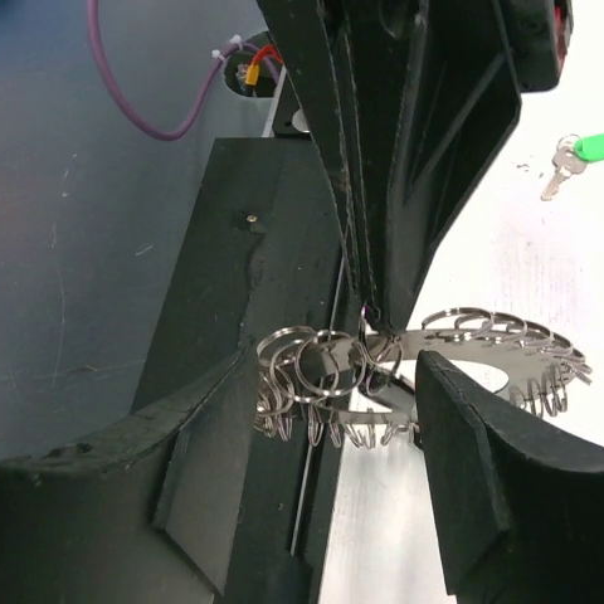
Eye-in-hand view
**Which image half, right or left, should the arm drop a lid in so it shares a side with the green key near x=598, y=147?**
right

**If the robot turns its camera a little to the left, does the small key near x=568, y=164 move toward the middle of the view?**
no

